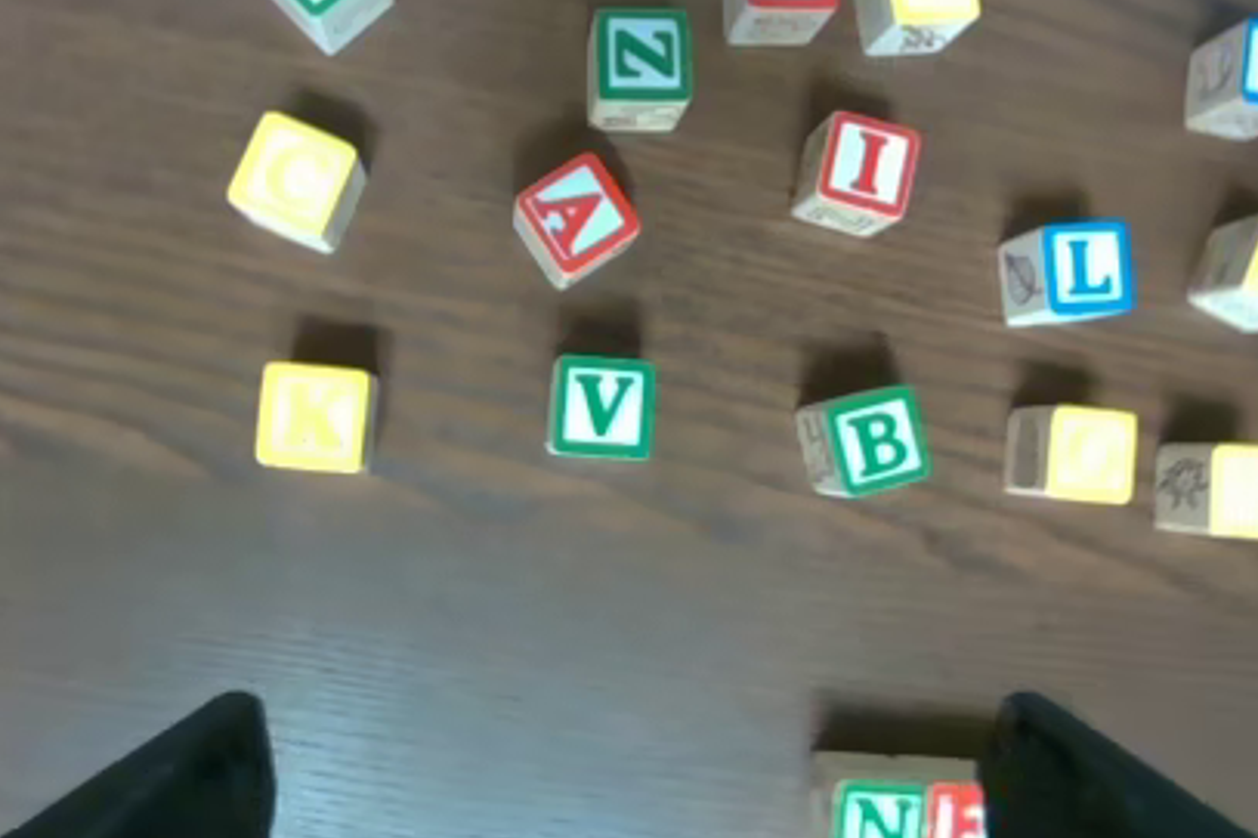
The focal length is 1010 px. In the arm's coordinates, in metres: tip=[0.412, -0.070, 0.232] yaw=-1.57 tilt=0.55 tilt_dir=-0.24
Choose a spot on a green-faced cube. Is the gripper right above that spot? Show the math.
Green-faced cube: at (644, 38)
Going straight down, the gripper lands at: (505, 552)
Error right in the image ≈ 0.038 m
Error up in the image ≈ 0.163 m
Image right, in the arm's axes = (cos(yaw), sin(yaw)) = (cos(-1.57), sin(-1.57)) = (0.001, -1.000)
Image up, in the arm's axes = (-sin(yaw), cos(yaw)) = (1.000, 0.001)
Move = error right · image right + error up · image up = 0.038 · (0.001, -1.000) + 0.163 · (1.000, 0.001) = (0.163, -0.038) m
New position = tip + move = (0.412, -0.070) + (0.163, -0.038) = (0.575, -0.108) m
Distance to move = √(0.163² + (-0.038)²) = 0.167 m
Lined up (within 0.02 m)? 0.167 ≥ 0.02, so no
